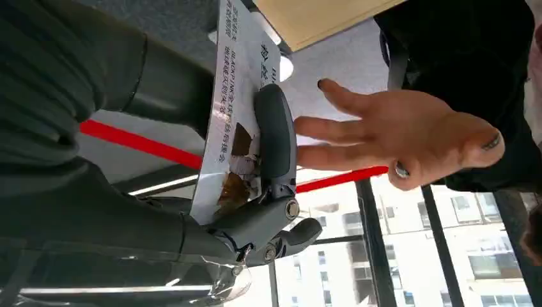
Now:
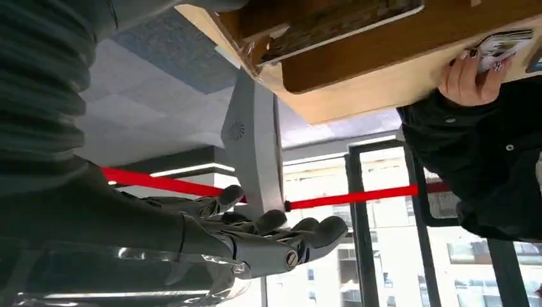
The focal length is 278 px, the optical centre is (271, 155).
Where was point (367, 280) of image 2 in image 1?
[385, 299]
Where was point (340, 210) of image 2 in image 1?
[352, 225]
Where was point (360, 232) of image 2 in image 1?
[374, 246]
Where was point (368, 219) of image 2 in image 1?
[382, 232]
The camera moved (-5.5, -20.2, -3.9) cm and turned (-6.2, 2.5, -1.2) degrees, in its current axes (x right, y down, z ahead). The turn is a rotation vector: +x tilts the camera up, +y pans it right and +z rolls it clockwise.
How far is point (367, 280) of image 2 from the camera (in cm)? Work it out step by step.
Match in image 1: (385, 299)
Lens distortion: small
With the camera's turn undone = (385, 299) rotated by (6.2, -2.5, 1.2) degrees = (364, 263)
Parallax in y = 263 − 280 = -17 px
Pixels from centre = 263 − 155 = 108 px
Depth = (focal length × move down − pixels from centre × move ahead) / parallax = (278 × (-20.2) − 108 × (-3.9)) / (-17) = (-5615.6 − (-421.2)) / (-17) = -5194.4 / (-17) = 305.6 cm
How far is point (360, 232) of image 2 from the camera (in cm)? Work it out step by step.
Match in image 1: (374, 246)
Lens distortion: small
With the camera's turn undone = (374, 246) rotated by (6.2, -2.5, 1.2) degrees = (356, 215)
Parallax in y = 215 − 232 = -17 px
Pixels from centre = 215 − 155 = 60 px
Depth = (focal length × move down − pixels from centre × move ahead) / parallax = (278 × (-20.2) − 60 × (-3.9)) / (-17) = (-5615.6 − (-234)) / (-17) = -5381.6 / (-17) = 316.6 cm
